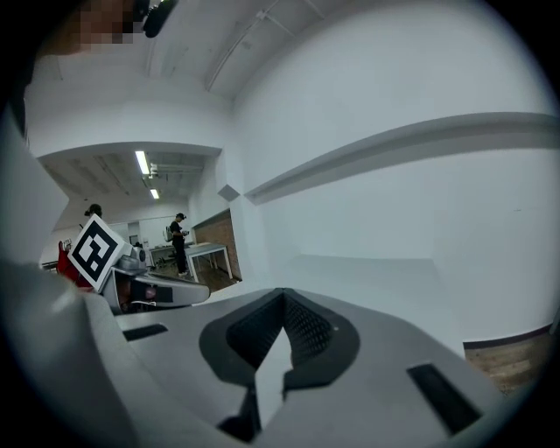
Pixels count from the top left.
(1) How far back from the lens is the point at x=197, y=191 (feet)? No need to be exact.
Solution: 13ft
(2) For this image, determine the depth of the point at x=233, y=242. (Unit: feet) No need to be exact.
Solution: 8ft
(3) Of the point at x=360, y=164 and the point at x=330, y=200, is the latter farther from the camera?
Solution: yes
